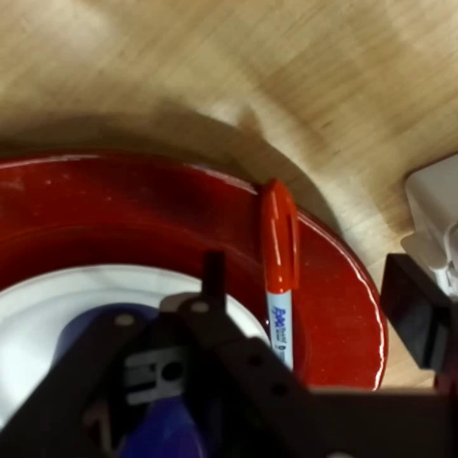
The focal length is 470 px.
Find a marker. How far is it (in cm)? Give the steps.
Pixel: (280, 274)
Edges: (263, 275), (298, 273)
Size in the image = √((298 - 263)² + (275 - 273)²) = 35 px
True size ≈ 1.3 cm
Distance from the camera = focal length · true size / size in the image = 470 · 1.3 / 35 = 17.5 cm
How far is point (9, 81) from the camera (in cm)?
15.4
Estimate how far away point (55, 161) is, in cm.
14.8
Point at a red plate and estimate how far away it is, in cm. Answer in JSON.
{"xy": [84, 191], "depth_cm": 15.9}
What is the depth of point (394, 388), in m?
0.277
